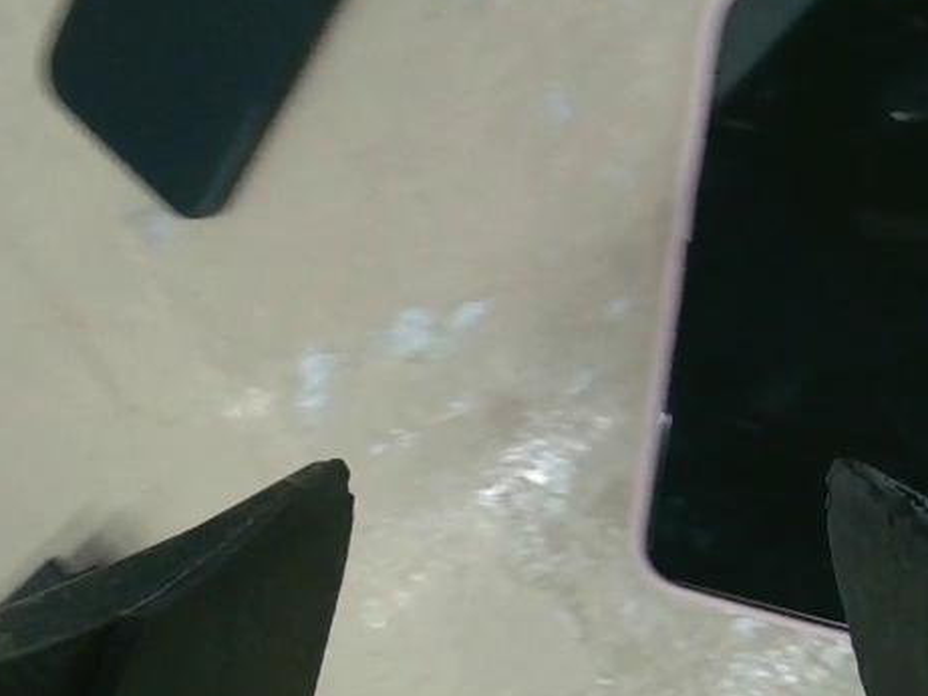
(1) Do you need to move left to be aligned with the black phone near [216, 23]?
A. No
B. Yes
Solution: B.
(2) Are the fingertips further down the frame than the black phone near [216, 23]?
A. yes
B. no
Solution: A.
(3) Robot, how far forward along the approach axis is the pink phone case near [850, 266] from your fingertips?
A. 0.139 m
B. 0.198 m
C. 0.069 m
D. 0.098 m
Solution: C.
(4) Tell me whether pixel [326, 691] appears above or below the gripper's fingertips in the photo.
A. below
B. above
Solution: A.
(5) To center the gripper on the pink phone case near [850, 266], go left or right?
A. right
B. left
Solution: A.
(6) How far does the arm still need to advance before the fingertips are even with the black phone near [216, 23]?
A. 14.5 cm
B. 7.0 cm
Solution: A.
